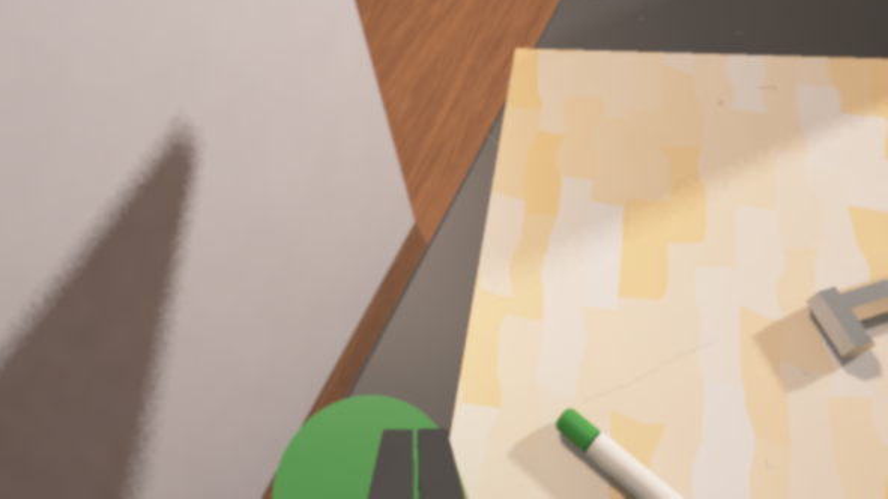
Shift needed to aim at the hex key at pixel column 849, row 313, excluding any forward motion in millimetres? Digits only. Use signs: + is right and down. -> (+119, -14)
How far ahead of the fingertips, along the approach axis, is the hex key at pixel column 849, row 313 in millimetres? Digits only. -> 62
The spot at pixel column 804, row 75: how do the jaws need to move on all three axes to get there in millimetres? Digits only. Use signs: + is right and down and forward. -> (+136, -85, +124)
